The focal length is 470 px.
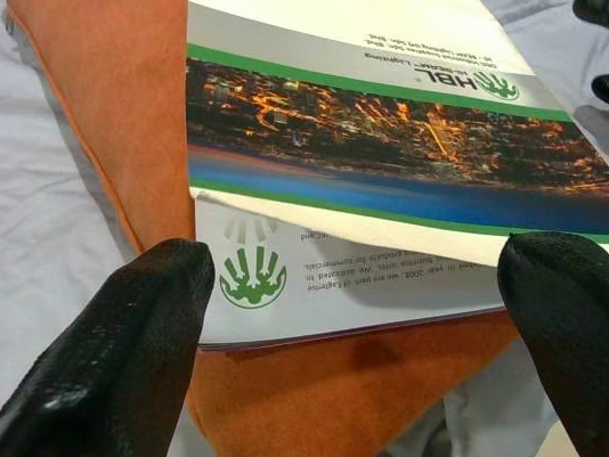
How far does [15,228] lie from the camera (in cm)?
29.3

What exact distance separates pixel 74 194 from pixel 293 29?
18.5 centimetres

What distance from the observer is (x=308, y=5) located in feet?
0.76

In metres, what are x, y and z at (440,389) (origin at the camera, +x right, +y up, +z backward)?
(0.053, -0.062, -0.176)

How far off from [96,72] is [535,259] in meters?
0.25

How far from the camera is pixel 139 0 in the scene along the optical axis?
0.853ft

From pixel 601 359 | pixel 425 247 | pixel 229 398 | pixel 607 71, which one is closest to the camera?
pixel 601 359

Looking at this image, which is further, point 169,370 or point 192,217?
point 192,217

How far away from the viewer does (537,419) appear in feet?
0.84

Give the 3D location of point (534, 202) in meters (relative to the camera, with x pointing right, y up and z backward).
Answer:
(0.088, 0.010, -0.172)

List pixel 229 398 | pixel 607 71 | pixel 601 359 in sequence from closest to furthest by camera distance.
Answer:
pixel 601 359
pixel 229 398
pixel 607 71

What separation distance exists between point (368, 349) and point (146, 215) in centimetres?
12.0

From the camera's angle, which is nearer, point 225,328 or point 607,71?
point 225,328

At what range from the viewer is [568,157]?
0.20 m

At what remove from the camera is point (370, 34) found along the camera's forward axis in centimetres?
23.0

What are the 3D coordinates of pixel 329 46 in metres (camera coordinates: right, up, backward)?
(0.012, 0.085, -0.212)

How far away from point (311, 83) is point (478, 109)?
8.1cm

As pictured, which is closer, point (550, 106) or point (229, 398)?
point (229, 398)

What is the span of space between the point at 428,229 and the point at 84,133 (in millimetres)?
210

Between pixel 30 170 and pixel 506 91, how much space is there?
11.84 inches

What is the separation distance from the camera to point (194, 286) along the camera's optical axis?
0.302 ft

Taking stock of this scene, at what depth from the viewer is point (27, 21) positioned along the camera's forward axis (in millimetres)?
323

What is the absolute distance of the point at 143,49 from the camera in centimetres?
24.7
